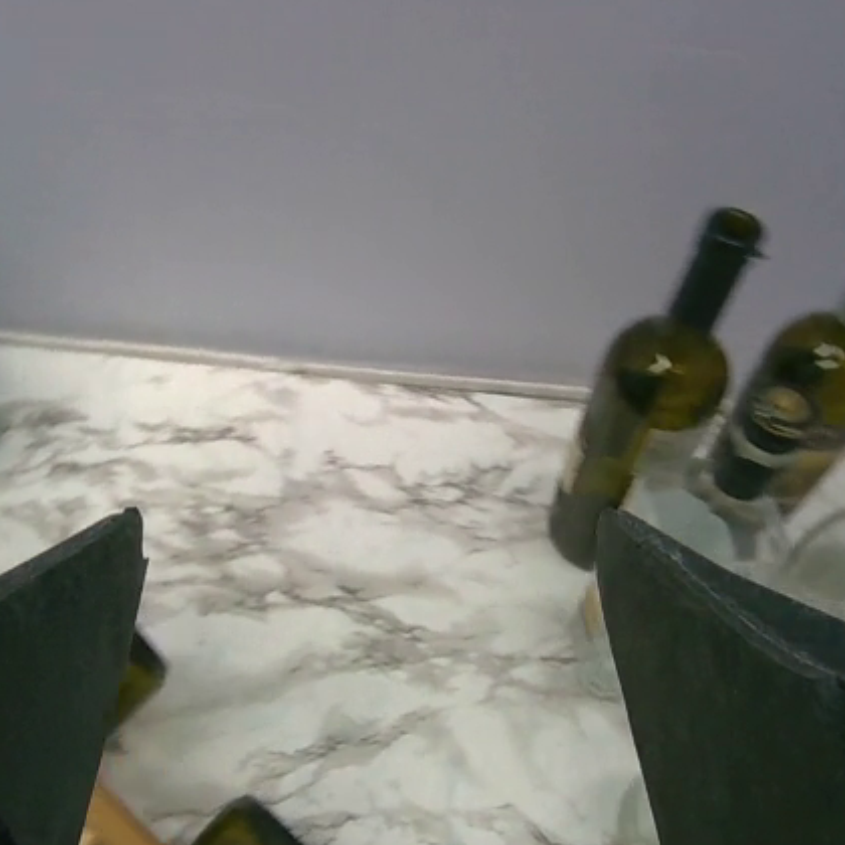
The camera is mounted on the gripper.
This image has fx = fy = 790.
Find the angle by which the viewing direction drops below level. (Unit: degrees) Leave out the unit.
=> 52
